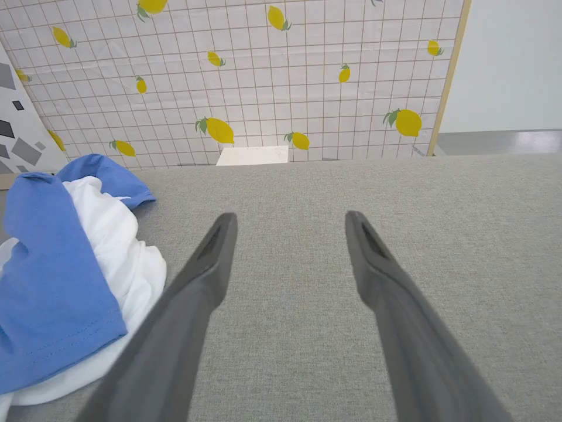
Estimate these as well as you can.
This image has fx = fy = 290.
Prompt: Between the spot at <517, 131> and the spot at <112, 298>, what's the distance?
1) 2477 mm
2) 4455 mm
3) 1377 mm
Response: 3

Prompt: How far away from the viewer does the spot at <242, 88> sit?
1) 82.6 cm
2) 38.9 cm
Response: 1

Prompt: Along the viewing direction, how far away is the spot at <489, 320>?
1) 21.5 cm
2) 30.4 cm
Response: 1

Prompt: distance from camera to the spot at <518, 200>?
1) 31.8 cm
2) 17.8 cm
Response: 1

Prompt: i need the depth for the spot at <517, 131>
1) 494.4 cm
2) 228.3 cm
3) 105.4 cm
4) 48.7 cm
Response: 3

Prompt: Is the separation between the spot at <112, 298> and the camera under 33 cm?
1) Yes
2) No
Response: 1

